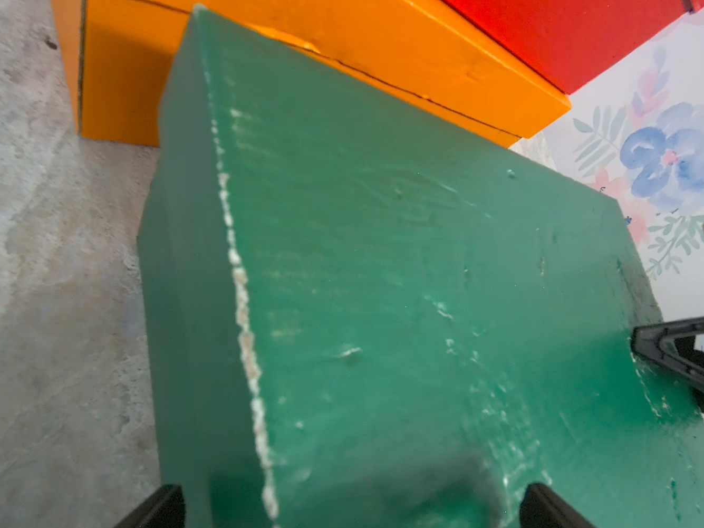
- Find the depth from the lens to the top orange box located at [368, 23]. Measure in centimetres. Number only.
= 15.8
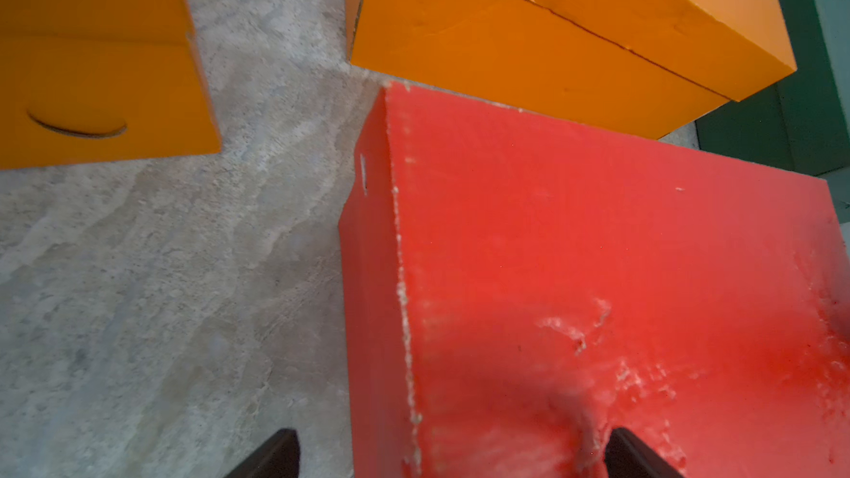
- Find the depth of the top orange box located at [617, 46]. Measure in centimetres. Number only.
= 22.1
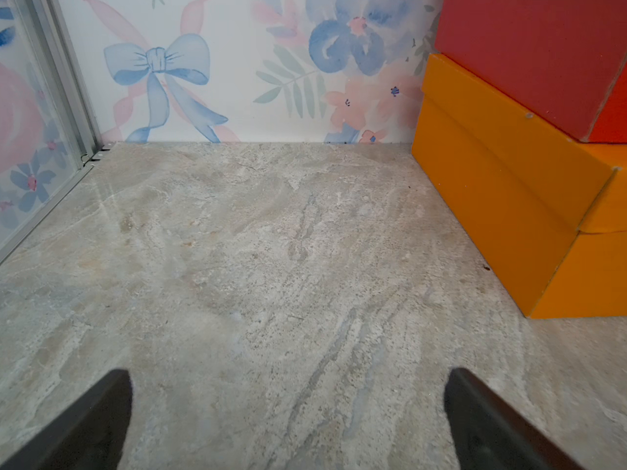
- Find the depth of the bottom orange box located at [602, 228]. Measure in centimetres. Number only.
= 18.8
